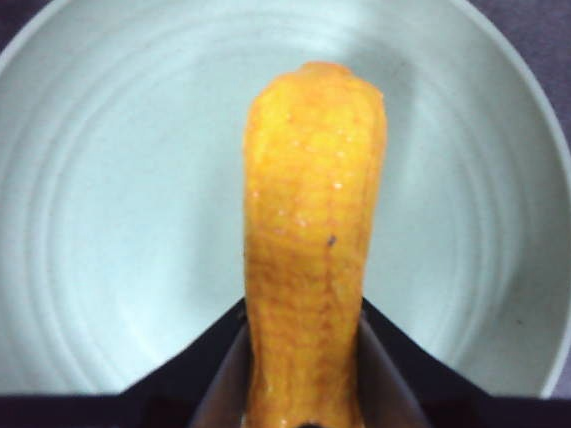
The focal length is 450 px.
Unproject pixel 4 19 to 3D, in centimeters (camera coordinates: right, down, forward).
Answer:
(-10.3, -7.1, 17.1)

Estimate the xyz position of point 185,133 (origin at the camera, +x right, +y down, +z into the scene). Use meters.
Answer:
(-0.036, -0.029, 0.163)

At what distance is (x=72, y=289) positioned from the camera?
16.4 centimetres

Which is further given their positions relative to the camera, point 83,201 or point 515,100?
point 83,201

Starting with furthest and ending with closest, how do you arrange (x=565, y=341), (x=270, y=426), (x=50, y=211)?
(x=50, y=211) → (x=565, y=341) → (x=270, y=426)

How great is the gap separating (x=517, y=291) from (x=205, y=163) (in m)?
0.118

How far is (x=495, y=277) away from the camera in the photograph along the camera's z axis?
0.519 ft

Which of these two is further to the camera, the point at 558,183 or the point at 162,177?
the point at 162,177

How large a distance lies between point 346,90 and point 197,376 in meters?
0.068

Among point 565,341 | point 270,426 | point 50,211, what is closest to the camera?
point 270,426

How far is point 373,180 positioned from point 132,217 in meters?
0.097

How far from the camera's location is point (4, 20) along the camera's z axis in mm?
171

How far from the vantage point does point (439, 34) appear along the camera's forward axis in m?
0.146

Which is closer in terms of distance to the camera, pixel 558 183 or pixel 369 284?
pixel 558 183

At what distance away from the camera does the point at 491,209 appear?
157mm

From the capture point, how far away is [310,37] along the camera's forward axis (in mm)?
158

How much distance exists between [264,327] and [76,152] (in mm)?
99

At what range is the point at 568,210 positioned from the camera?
140 millimetres

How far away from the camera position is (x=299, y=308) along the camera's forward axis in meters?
0.102

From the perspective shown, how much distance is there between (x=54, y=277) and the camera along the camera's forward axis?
0.163 metres

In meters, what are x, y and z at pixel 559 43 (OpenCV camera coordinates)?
(0.101, -0.063, 0.165)

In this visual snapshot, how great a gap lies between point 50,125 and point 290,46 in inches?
3.37

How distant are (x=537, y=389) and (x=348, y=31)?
0.133 m
